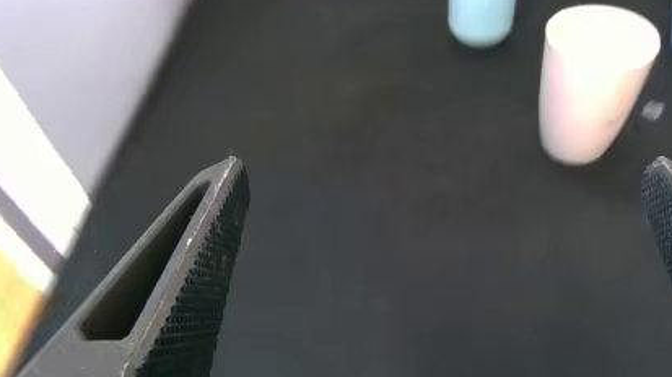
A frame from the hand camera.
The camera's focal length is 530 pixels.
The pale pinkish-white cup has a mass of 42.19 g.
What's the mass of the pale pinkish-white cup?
42.19 g
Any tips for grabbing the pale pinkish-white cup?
Close the fingers gently around its sides and keep it upright in case there's something in it.
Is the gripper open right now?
Yes, its two fingers are spread wide apart.
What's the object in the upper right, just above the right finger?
It's a pale pinkish-white cup.
Need to know if point <436, 134> is further from the camera than point <130, 364>.
yes
Point <344, 82> further away than the cream-white cup at pixel <593, 80>?
yes
Q: distance between point <401, 164> and the cream-white cup at pixel <593, 80>? (in centimetres) A rough figure will do. Reply in plain English.
Straight line: 16 cm.
Let me know the depth of point <362, 143>. (in centimetres) A rough figure will do. Reply in plain English.
Looks like 46 cm.
